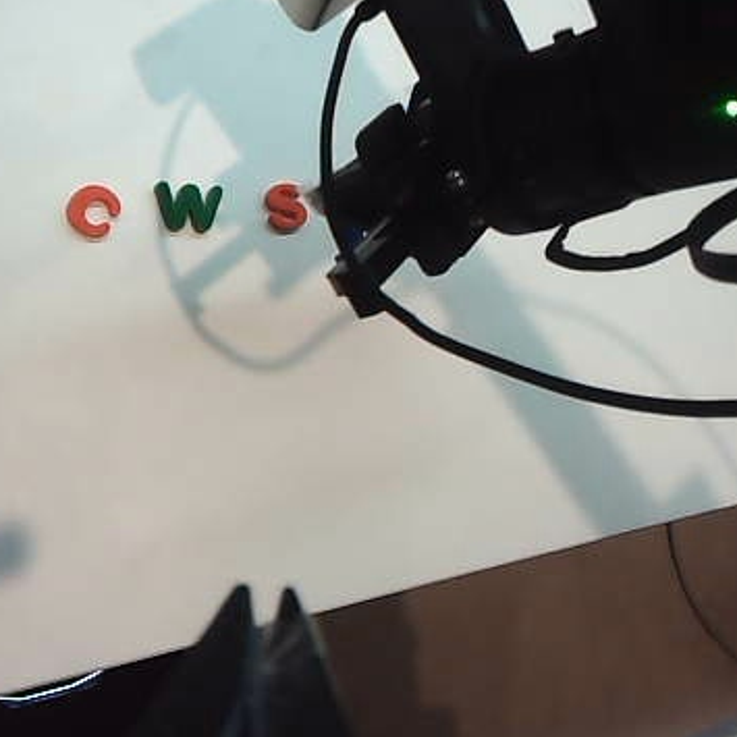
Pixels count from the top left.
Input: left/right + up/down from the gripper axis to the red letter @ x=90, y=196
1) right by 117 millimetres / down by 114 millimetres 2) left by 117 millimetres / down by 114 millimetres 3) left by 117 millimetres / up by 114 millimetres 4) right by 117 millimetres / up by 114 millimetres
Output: 2)
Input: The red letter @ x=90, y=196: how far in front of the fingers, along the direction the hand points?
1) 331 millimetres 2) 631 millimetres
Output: 1)
